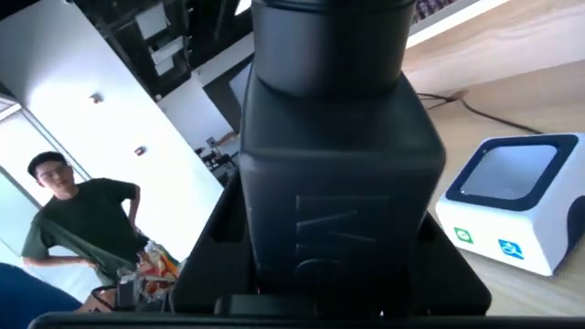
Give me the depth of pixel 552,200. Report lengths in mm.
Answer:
Approximately 235 mm.
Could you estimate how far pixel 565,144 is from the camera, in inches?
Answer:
Approximately 9.9 in.
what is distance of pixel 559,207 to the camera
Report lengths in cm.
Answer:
Approximately 23.5 cm.
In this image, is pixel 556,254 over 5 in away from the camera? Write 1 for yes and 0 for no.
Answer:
1
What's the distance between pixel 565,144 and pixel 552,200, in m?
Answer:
Approximately 0.054 m.
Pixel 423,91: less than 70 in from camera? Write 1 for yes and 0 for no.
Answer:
1
